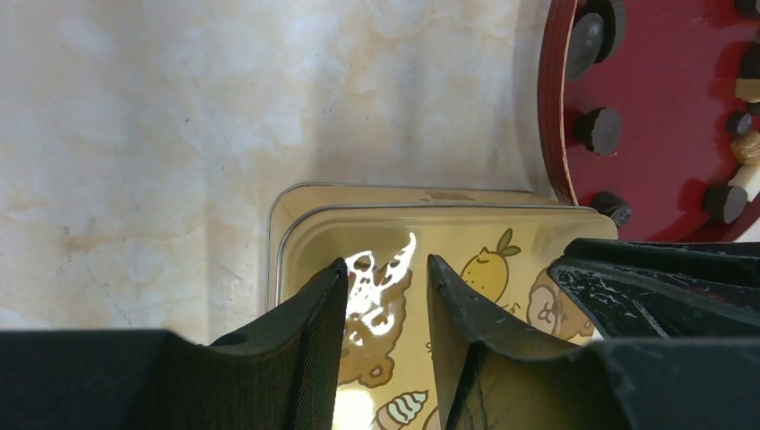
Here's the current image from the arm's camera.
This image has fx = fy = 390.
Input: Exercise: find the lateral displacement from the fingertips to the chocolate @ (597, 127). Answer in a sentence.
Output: To be in line with the chocolate @ (597, 127), the fingertips should slide 5.1 in to the right.
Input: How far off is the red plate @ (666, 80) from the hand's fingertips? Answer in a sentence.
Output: The gap from the gripper tips to the red plate @ (666, 80) is around 10.4 in.
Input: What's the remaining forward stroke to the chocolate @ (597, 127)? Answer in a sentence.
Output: The gripper's remaining advance to be level with the chocolate @ (597, 127) is 4.4 in.
